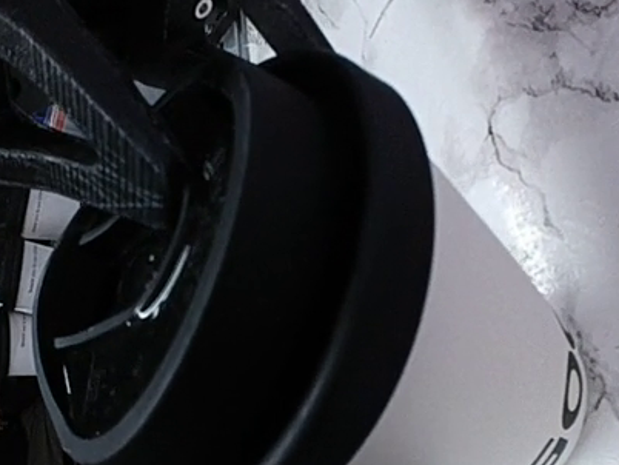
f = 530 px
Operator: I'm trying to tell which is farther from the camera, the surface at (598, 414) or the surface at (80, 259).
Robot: The surface at (598, 414).
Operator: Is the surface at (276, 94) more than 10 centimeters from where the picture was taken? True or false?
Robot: False.
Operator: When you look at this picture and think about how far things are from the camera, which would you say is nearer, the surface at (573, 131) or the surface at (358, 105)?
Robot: The surface at (358, 105).
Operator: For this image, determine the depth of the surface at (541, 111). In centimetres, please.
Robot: 17.1 centimeters.
